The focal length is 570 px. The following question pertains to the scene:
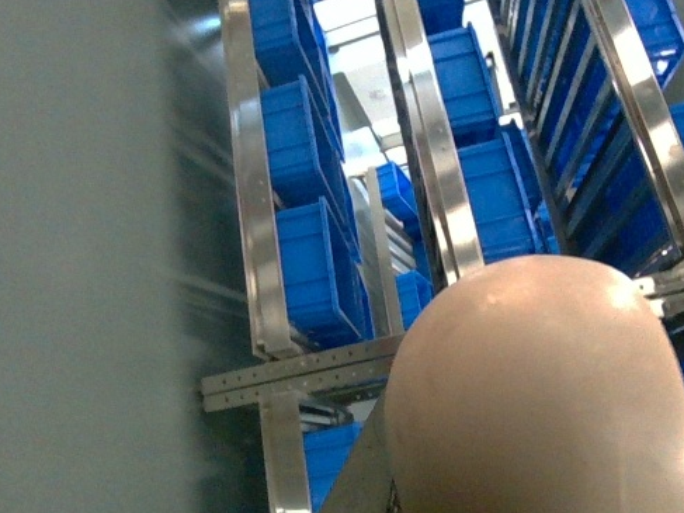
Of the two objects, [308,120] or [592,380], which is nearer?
[592,380]

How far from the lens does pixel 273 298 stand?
1.588 metres

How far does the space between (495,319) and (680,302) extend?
1.512 m

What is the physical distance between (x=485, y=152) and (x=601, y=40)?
46.1cm

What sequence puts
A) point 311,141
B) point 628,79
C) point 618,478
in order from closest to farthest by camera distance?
point 618,478, point 628,79, point 311,141

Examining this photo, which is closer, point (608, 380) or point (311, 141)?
point (608, 380)

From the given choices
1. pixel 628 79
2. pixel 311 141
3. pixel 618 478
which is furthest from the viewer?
pixel 311 141

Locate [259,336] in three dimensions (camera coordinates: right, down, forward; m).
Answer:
(-0.220, 0.215, 1.533)

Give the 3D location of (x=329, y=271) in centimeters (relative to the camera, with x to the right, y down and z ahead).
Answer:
(-3.4, 4.4, 161.0)

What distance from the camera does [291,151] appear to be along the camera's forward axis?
1783 millimetres

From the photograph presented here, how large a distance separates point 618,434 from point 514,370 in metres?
0.014

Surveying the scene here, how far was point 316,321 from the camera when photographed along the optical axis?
161.1cm

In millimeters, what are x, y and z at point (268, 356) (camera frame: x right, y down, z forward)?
(-200, 277, 1583)

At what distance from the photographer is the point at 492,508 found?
2.50 inches

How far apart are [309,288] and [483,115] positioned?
2.301ft

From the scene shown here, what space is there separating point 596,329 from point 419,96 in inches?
64.87

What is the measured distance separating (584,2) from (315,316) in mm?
1201

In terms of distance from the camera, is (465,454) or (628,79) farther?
(628,79)

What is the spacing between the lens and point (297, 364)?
1.661 metres

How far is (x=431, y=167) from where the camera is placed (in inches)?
60.44

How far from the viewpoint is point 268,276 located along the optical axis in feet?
5.301

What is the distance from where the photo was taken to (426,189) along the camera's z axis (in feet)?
4.991

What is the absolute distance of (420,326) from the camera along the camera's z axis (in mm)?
79
